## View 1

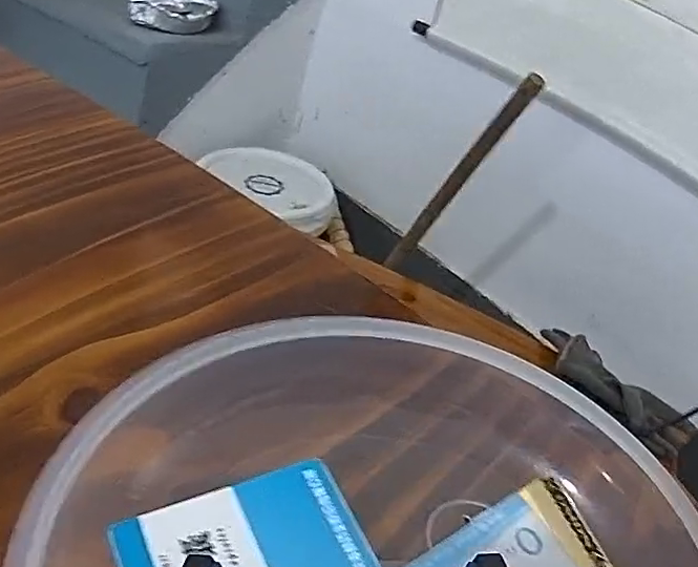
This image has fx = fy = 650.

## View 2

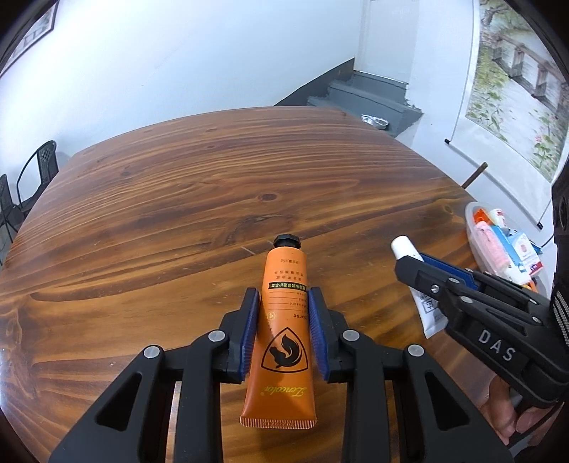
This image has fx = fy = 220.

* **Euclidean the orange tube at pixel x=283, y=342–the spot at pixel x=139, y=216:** 9 in
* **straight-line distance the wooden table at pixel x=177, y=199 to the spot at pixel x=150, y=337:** 7 in
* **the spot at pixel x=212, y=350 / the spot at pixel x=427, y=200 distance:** 14 in
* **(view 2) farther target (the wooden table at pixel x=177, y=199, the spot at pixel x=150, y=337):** the wooden table at pixel x=177, y=199
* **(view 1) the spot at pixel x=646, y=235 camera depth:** 40 in
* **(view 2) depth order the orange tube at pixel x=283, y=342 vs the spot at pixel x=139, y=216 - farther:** the spot at pixel x=139, y=216
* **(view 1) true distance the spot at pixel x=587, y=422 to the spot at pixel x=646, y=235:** 36 in
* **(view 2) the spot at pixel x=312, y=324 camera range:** 4 in
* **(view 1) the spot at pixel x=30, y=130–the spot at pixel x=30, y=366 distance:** 9 in
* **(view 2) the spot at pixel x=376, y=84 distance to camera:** 55 in
